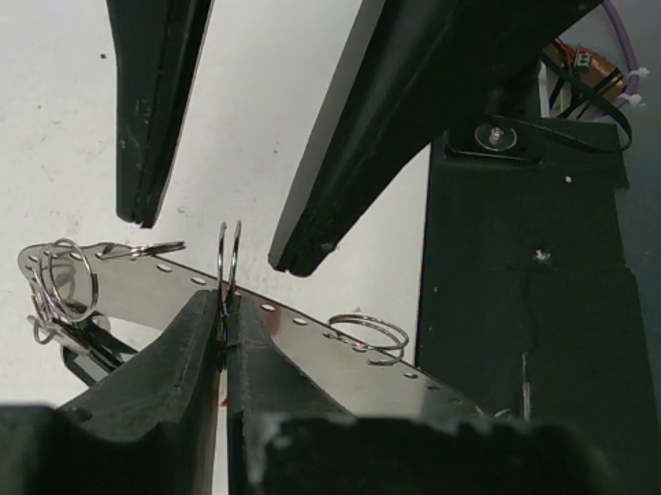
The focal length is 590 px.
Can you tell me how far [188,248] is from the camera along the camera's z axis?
1.360ft

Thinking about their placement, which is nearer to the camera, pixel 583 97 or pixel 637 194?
pixel 637 194

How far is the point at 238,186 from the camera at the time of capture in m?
0.45

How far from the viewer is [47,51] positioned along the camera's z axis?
1.758 feet

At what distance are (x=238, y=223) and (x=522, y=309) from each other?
195 mm

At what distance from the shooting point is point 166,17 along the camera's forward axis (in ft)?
0.29

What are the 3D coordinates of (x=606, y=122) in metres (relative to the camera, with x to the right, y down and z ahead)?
(0.209, -0.096, 0.484)

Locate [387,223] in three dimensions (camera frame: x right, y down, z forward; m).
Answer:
(0.039, -0.017, 0.432)

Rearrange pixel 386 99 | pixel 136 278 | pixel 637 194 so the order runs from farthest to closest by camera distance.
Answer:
pixel 637 194 → pixel 136 278 → pixel 386 99

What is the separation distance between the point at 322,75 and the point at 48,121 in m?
0.24

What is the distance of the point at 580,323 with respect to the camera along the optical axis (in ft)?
1.28

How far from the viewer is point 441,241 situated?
0.42 meters

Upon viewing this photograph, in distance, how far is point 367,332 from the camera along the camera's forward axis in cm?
38.3

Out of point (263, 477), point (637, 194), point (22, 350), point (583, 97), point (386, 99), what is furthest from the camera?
point (583, 97)

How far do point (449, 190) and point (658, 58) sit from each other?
0.24 m

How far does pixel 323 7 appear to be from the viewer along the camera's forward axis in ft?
1.89

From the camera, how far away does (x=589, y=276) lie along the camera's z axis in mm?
408

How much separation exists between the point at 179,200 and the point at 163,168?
13.32 inches

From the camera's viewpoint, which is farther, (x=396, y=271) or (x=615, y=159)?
(x=615, y=159)

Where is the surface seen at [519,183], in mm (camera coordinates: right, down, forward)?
(134, -46, 451)

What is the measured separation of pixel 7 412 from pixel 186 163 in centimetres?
44.4

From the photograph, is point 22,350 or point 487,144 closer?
point 22,350

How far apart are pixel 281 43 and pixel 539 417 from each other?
0.38 metres
